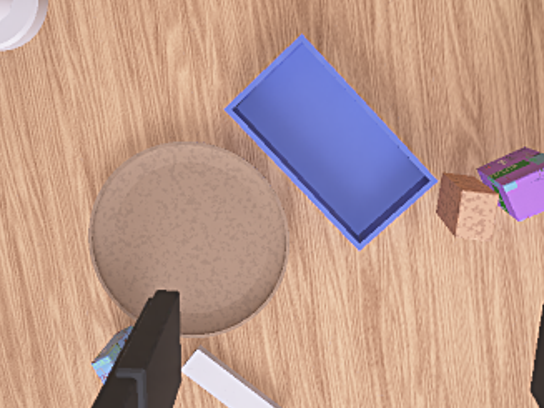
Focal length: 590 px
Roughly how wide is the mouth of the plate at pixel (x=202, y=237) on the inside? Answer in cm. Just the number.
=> 17.0
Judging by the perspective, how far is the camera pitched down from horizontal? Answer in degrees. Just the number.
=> 76
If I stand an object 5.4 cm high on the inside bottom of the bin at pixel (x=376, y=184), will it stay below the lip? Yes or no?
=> No
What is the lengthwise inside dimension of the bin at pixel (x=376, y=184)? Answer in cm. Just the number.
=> 15.2
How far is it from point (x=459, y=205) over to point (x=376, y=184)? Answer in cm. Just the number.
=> 9.3
